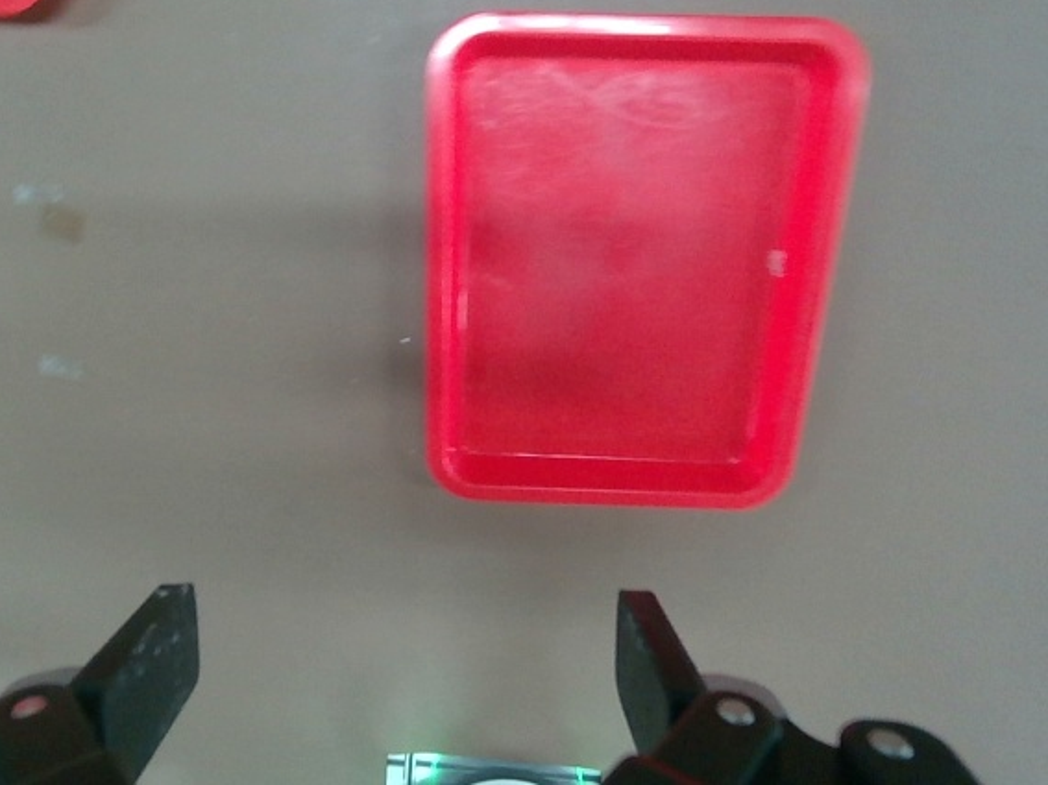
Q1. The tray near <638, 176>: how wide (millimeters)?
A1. 265 millimeters.

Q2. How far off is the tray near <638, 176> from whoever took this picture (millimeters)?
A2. 478 millimeters.

